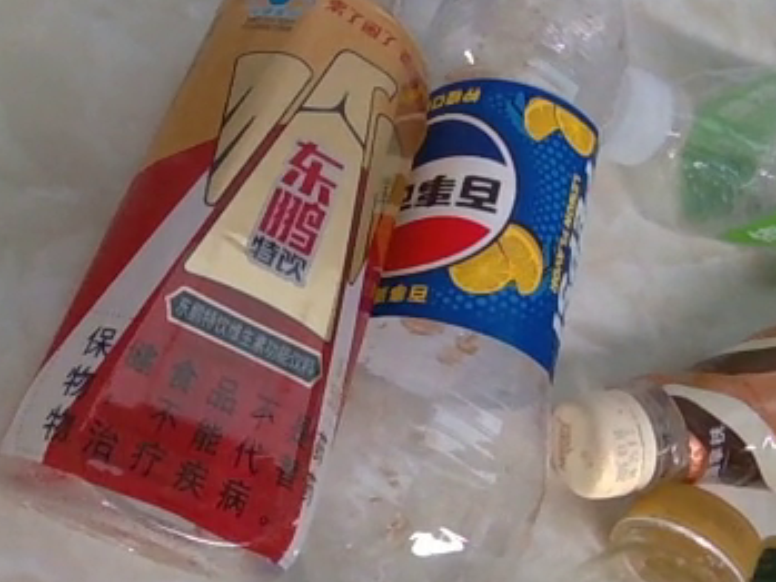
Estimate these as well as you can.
If a pointer landed on the blue-labelled bottle at pixel (465, 292) when it was meant for the red-and-gold bottle at pixel (243, 314), which direction would correct it, right or left?
Answer:
Left.
If the image were flipped left-to-right, on which side of the blue-labelled bottle at pixel (465, 292) would the red-and-gold bottle at pixel (243, 314) be, right or left?
Answer:
Right.
